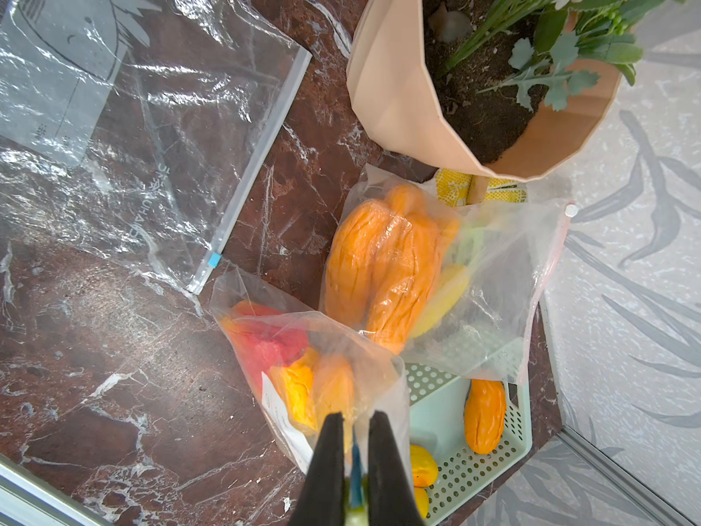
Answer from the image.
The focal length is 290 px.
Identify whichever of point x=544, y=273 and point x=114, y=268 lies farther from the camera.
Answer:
point x=544, y=273
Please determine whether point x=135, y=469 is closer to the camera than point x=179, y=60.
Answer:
no
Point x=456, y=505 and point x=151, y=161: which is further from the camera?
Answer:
point x=456, y=505
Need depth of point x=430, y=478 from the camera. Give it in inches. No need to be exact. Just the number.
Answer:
20
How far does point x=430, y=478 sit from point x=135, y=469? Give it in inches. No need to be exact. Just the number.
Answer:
17
